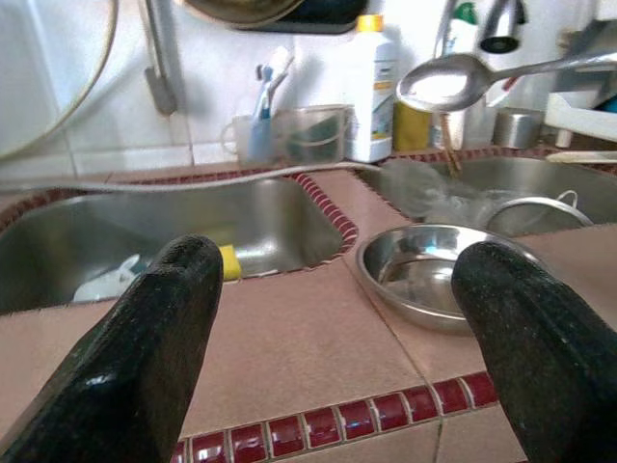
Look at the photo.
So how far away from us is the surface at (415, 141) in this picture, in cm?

Roughly 73.4 centimetres

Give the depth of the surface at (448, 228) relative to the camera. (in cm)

Roughly 34.9 centimetres

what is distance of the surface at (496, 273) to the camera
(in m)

Roughly 0.085 metres

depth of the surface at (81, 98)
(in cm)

Roughly 58.1 centimetres

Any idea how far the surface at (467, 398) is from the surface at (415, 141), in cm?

Roughly 58.6 centimetres

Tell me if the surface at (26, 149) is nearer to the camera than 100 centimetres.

Yes

